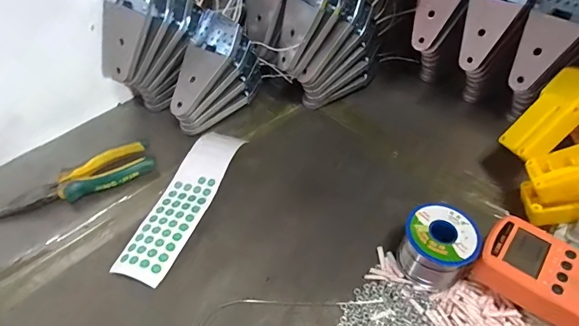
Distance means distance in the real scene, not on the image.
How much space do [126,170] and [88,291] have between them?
0.145 m

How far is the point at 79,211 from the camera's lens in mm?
438

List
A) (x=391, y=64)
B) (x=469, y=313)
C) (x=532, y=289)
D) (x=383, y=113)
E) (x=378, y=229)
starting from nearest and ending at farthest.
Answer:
(x=532, y=289), (x=469, y=313), (x=378, y=229), (x=383, y=113), (x=391, y=64)

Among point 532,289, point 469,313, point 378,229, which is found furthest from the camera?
point 378,229

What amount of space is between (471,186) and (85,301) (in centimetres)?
44.4

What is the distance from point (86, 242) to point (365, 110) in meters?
0.397

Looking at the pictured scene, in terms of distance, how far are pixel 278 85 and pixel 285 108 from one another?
6.0 cm

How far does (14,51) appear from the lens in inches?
17.24

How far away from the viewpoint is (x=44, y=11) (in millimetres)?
441

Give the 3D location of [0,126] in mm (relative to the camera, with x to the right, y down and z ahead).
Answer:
(-350, -44, 464)

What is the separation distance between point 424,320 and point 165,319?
240 millimetres

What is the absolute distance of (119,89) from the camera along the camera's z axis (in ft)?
1.815

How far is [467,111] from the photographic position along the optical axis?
57.7 cm

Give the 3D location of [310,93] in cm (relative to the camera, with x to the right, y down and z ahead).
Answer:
(3.0, -9.9, 54.5)

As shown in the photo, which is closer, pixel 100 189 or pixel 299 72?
pixel 100 189

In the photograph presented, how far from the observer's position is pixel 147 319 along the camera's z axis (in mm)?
355

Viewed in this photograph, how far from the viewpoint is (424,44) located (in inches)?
21.67

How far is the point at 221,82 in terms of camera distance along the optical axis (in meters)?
0.499

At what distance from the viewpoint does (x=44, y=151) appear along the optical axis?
0.500 m

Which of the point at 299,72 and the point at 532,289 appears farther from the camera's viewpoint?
the point at 299,72

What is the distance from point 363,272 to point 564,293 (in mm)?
168

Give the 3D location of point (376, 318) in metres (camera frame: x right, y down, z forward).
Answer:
(0.081, 0.144, 0.355)

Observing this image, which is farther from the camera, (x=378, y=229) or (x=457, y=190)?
(x=457, y=190)
